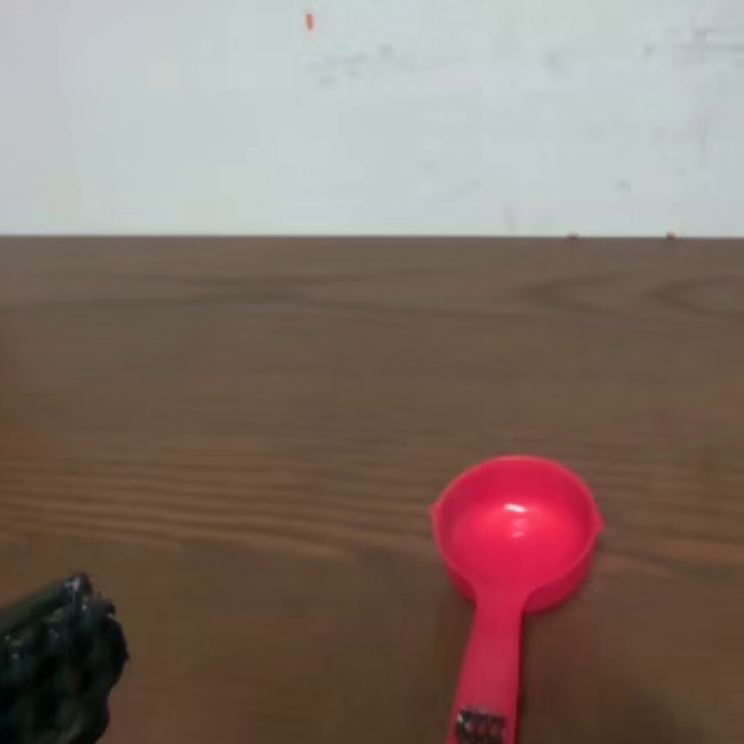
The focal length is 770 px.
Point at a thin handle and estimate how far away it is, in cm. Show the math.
Position in the image: (484, 717)
Edge pixels: (457, 689), (518, 697)
Size in the image = √((518 - 457)² + (697 - 689)²) = 62 px
True size ≈ 2.0 cm
Distance = focal length × true size / size in the image = 770 × 2.0 / 62 = 24.8 cm
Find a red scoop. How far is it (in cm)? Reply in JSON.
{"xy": [515, 512], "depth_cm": 32.0}
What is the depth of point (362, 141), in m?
0.59
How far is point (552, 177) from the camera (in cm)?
58.9
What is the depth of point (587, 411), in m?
0.41
